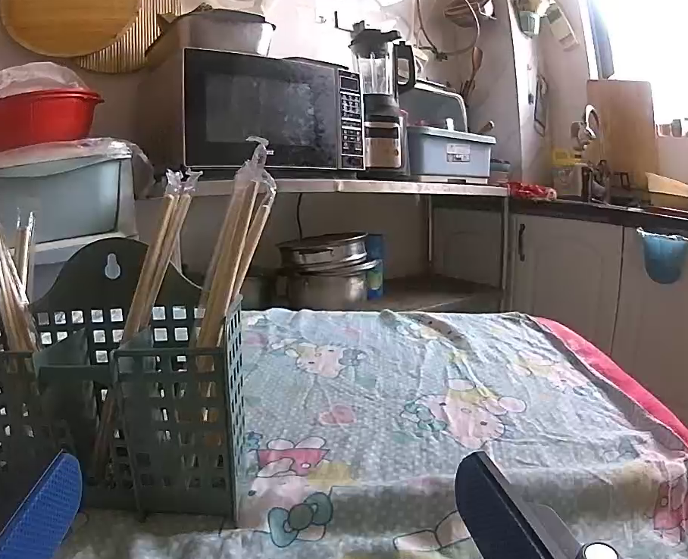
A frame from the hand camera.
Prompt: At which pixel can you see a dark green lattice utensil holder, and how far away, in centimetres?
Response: (114, 405), 22.0 cm

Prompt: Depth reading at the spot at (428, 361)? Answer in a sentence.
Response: From the viewpoint of this photo, the spot at (428, 361) is 49.5 cm away.

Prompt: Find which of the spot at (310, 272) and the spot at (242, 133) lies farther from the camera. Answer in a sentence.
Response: Between the spot at (310, 272) and the spot at (242, 133), the object deeper in the scene is the spot at (310, 272).

